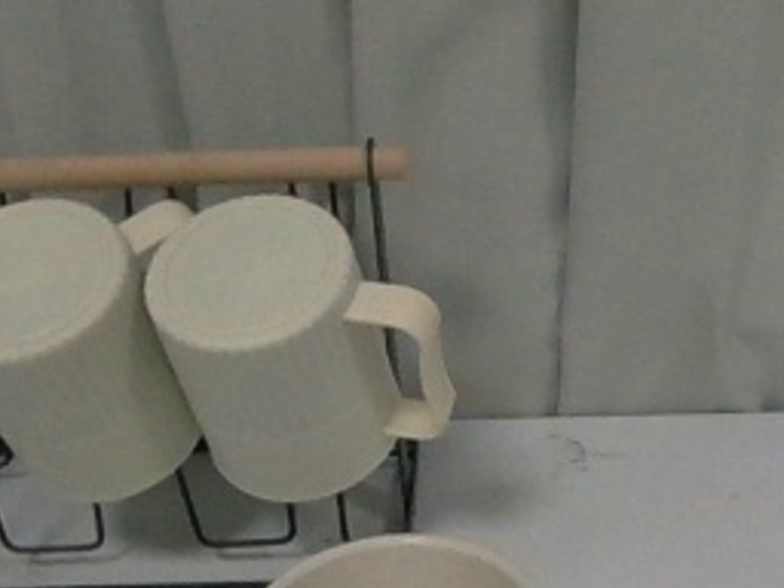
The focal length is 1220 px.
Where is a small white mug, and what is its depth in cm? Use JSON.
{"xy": [29, 301], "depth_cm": 42.2}
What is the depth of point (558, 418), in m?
0.638
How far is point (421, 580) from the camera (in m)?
0.417
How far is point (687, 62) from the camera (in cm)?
50.8
